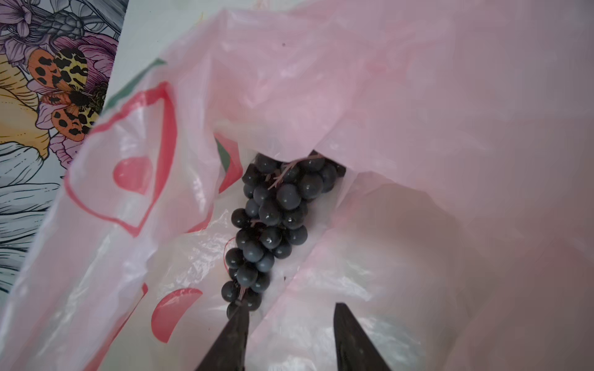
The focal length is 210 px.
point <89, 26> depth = 15.7 inches
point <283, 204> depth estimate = 6.6 inches
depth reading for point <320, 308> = 7.2 inches
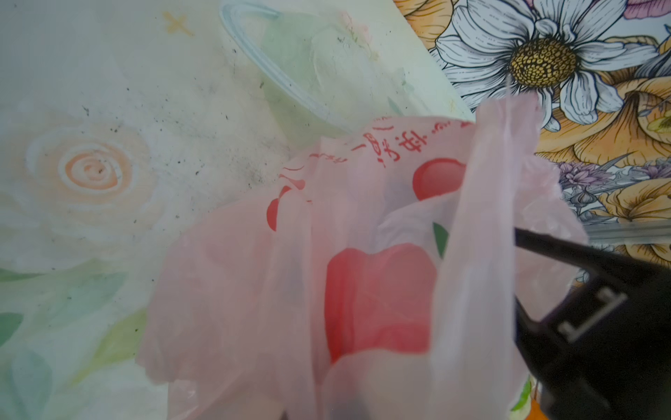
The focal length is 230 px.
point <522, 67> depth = 16.9 inches
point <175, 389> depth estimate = 6.2 inches
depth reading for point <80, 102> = 6.2 inches
